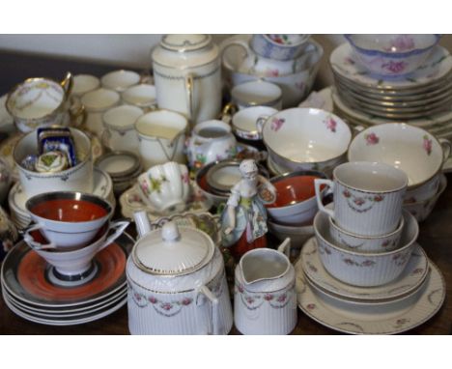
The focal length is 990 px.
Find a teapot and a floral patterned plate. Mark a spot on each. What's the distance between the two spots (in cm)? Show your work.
Teapot: at (176, 282), depth ≈ 120.4 cm
Floral patterned plate: at (373, 313), depth ≈ 129.2 cm
Gap across the image ≈ 25.7 cm
Depth gap = 129.2 − 120.4 = 8.8 cm
Distance = √(gap across the image² + depth gap²) = √(25.7² + 8.8²) = 27.2 cm
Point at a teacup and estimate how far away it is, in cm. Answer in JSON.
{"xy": [76, 255], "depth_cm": 129.3}
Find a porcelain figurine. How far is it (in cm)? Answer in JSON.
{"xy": [247, 211], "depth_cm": 132.0}
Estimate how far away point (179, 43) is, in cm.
156.1
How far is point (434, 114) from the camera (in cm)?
153.7
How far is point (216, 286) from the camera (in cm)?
123.1
